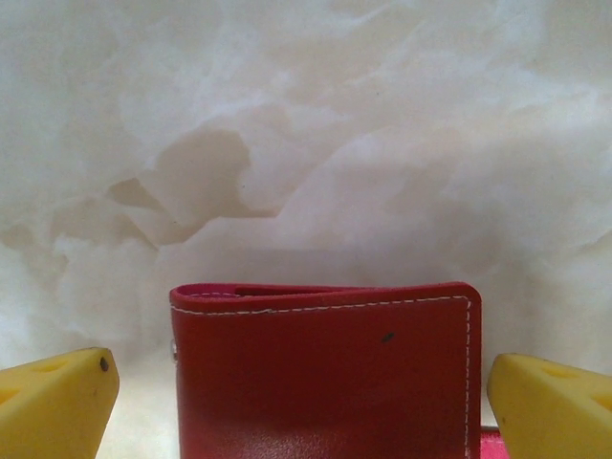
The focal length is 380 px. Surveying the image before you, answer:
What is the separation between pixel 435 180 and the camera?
0.10 metres

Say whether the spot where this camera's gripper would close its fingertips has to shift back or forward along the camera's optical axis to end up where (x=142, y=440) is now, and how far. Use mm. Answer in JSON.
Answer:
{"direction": "forward", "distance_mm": 18}

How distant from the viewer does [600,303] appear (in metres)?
0.10

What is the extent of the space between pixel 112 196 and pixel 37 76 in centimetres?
3.7

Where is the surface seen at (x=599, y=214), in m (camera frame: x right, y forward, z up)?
(0.077, 0.096, 0.005)

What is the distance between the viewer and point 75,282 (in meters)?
0.11

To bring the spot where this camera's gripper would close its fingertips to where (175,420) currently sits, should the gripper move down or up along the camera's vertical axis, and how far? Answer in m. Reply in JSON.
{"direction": "down", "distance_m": 0.021}

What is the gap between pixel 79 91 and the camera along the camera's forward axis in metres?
0.10

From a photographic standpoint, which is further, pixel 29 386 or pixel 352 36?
pixel 352 36

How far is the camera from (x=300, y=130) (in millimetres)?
98

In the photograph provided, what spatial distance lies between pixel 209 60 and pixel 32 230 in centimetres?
6.9

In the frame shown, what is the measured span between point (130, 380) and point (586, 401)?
0.11 metres

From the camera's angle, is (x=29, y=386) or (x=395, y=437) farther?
(x=395, y=437)

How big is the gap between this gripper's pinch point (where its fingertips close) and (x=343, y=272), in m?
0.03

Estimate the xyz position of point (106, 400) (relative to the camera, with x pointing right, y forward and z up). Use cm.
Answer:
(-4.6, 8.9, -4.0)

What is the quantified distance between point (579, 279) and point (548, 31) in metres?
0.06

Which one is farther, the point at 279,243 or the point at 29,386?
the point at 279,243

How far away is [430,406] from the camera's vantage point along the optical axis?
0.09m

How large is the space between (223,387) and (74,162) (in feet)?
0.24

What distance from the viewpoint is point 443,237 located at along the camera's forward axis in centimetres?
9.9

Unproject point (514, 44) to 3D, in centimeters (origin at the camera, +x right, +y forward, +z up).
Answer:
(5.3, 9.2, 4.6)

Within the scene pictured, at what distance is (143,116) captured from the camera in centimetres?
10.0

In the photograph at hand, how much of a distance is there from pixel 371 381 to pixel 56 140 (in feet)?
0.34

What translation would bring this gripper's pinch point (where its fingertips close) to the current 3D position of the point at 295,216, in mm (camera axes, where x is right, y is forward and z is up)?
(-2, 7, 39)

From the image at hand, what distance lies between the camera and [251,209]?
10.1cm
